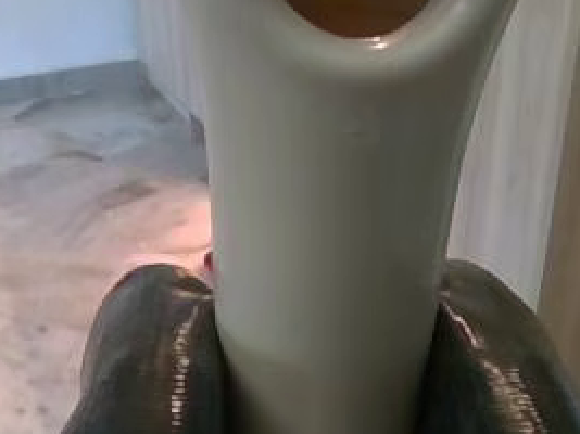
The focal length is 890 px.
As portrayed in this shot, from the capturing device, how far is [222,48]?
64 millimetres

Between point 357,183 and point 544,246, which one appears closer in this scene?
point 357,183

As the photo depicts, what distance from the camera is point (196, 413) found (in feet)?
0.235

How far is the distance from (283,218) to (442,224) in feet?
0.047

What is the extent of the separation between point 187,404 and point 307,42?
3.0cm

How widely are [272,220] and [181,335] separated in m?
0.016

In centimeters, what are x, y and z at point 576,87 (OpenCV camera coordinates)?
(28.3, -12.7, 90.2)

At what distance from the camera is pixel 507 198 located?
103.0 cm

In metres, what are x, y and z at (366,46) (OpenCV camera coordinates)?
(0.005, -0.012, 0.063)

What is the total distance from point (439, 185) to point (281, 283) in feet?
0.050

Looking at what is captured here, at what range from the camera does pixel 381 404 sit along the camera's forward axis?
0.259 ft

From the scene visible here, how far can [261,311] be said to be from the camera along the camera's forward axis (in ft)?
0.247

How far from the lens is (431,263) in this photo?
7.6 centimetres

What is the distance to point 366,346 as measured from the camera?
0.075 metres

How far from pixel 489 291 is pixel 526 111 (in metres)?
0.916

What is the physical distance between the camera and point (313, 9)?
0.232ft

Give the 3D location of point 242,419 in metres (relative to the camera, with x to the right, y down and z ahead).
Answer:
(-0.004, 0.019, 0.082)

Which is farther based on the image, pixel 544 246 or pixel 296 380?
pixel 544 246

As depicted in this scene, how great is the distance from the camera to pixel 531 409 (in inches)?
2.82
